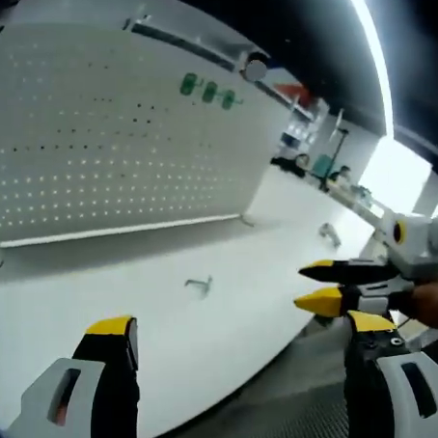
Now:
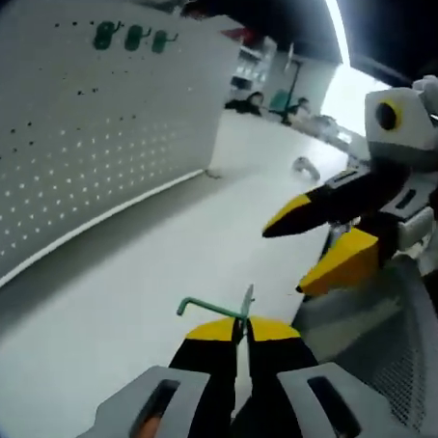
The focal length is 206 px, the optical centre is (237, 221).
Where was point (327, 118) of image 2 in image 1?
[363, 189]
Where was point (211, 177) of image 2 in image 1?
[245, 223]
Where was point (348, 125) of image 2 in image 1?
[382, 200]
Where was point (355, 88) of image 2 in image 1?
[395, 161]
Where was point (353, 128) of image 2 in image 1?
[386, 203]
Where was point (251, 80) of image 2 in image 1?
[299, 140]
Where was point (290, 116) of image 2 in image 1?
[329, 182]
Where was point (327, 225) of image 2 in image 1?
[333, 288]
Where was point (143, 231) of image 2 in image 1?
[170, 250]
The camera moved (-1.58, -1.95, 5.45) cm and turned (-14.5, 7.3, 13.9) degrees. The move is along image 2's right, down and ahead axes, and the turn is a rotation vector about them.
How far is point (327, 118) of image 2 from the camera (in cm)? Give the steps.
In image 1: (363, 189)
Lens distortion: too large to triangulate
Estimated depth ≈ 331.0 cm
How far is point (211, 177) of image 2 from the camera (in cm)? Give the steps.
In image 1: (245, 223)
Lens distortion: small
Without the rotation = (245, 223) rotated by (14.5, -7.3, -13.9) degrees = (212, 171)
Shift in y = 171 − 177 = -6 px, too small to triangulate
Estimated depth ≈ 54.6 cm
